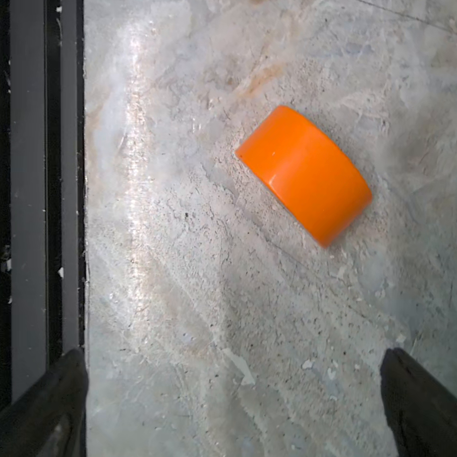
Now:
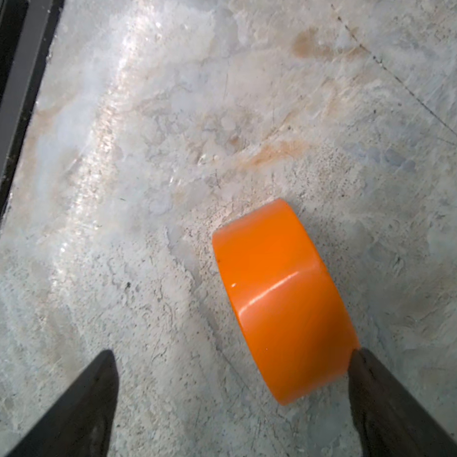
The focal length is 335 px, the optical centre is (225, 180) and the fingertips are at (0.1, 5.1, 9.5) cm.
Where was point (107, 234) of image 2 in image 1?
[160, 183]
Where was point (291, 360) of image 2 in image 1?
[324, 212]
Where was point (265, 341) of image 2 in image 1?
[301, 202]
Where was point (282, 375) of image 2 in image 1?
[320, 223]
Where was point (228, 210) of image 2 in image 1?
[241, 133]
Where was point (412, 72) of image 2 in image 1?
out of view
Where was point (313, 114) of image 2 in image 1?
[280, 40]
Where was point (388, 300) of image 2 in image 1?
[387, 156]
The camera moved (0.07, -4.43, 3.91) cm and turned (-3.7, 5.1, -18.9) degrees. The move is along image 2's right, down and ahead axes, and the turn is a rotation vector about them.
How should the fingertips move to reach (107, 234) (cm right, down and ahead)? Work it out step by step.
In image 1: (160, 183)
Lens distortion: small
Corrected for the turn = (160, 183) rotated by (3.7, -5.1, 18.9) degrees = (135, 135)
Parallax in y = 135 - 234 = -99 px
Pixels from centre = 135 - 180 = -45 px
Depth = (focal length * move down - pixels from centre * move ahead) / parallax = (335 * (-4.43) - (-45) * 3.91) / (-99) = (-1484.05 - (-175.95)) / (-99) = -1308.1 / (-99) = 13.2 cm
Right of the camera = (x - centre x) * depth / focal length = (107 - 225) * 13.2 / 335 = -4.6 cm
Down from the camera = (y - centre y) * depth / focal length = (234 - 180) * 13.2 / 335 = 2.1 cm
Offset = (right, down, depth) - fingertips = (-4.6, 2.1, 13.2) - (0.1, 5.1, 9.5) = (-4.7, -3.0, 3.7) cm
Between the fingers? no
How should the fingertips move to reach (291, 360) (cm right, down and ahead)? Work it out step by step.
In image 1: (324, 212)
Lens distortion: small
Corrected for the turn = (324, 212) rotated by (3.7, -5.1, 18.9) degrees = (281, 215)
Parallax in y = 215 - 360 = -145 px
Pixels from centre = 215 - 180 = 35 px
Depth = (focal length * move down - pixels from centre * move ahead) / parallax = (335 * (-4.43) - 35 * 3.91) / (-145) = (-1484.05 - 136.85) / (-145) = -1620.9 / (-145) = 11.2 cm
Right of the camera: about 2.2 cm
Down from the camera: about 5.6 cm
Offset = (right, down, depth) - fingertips = (2.2, 5.6, 11.2) - (0.1, 5.1, 9.5) = (2.1, 0.5, 1.7) cm
Between the fingers? maybe
